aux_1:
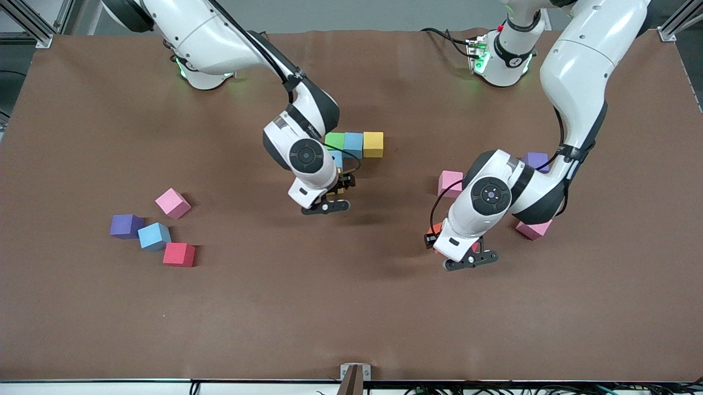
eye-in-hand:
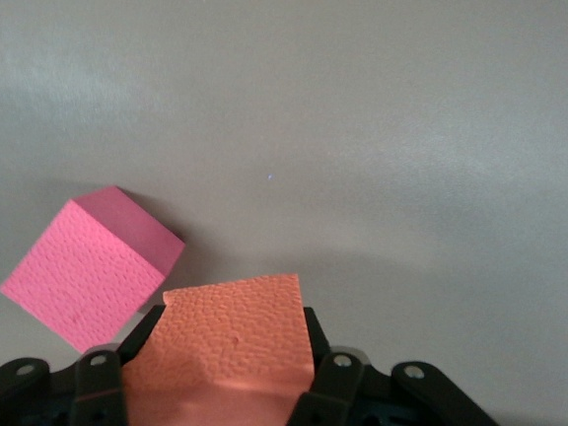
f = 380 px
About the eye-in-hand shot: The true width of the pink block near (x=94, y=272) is 6 centimeters.
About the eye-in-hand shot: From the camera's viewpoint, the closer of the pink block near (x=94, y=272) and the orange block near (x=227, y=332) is the orange block.
